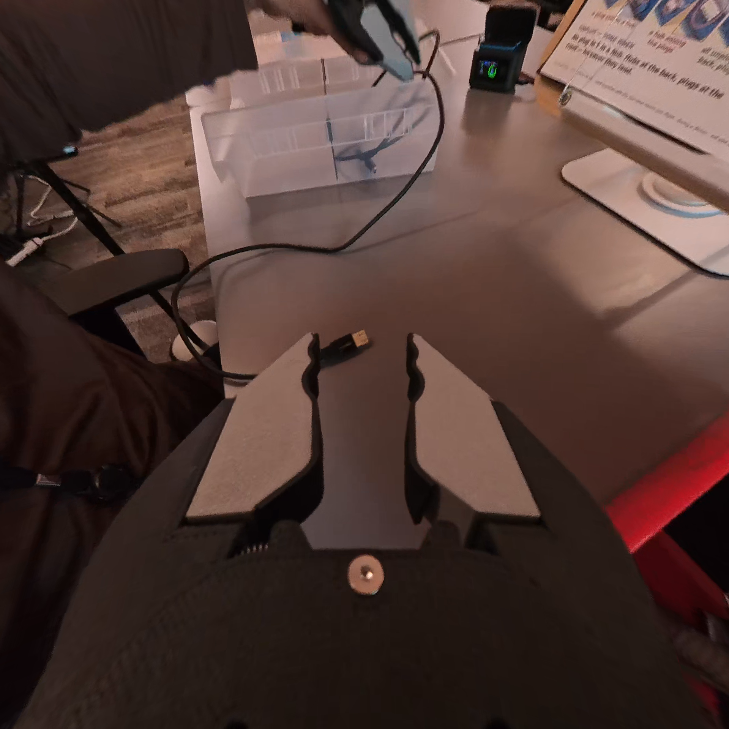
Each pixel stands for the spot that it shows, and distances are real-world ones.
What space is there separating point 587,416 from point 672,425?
5.8 cm

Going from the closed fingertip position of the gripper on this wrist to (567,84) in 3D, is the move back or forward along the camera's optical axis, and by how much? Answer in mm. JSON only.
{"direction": "forward", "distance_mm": 155}

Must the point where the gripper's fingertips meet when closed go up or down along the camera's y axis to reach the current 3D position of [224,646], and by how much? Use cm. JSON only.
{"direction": "down", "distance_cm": 5.3}

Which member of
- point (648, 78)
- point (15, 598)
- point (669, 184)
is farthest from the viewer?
point (669, 184)

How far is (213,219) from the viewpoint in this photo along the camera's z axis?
40.6cm

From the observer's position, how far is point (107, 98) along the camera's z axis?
1.006ft

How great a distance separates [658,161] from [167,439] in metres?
0.528

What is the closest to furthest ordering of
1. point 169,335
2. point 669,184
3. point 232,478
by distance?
point 232,478 → point 669,184 → point 169,335

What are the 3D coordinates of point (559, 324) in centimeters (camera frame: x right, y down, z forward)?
(17.7, -3.6, 27.8)

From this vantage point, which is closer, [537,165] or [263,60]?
[537,165]

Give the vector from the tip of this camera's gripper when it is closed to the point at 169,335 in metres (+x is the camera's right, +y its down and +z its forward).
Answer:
(-0.835, -0.109, 1.156)

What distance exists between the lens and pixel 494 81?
51.3 centimetres

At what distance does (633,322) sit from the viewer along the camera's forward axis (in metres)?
0.273

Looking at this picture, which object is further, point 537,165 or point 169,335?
point 169,335

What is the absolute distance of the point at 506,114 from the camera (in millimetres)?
484

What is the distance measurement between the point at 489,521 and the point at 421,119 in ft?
1.442

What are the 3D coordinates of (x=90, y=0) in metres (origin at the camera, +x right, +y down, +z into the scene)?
(-0.232, -0.308, 0.259)

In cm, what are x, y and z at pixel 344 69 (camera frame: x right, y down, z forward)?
(-3.0, -44.9, 46.5)

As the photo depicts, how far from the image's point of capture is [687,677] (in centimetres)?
15.3

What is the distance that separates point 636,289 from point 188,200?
2.221m

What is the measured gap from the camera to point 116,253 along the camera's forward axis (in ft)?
2.804

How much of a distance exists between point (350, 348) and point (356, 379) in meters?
0.030

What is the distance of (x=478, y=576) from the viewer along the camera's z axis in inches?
1.96

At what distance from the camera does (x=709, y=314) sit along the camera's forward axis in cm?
27.0

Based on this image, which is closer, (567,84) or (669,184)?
(567,84)

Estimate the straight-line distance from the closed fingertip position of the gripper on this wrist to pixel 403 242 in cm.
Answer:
24.1

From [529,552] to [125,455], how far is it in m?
0.363
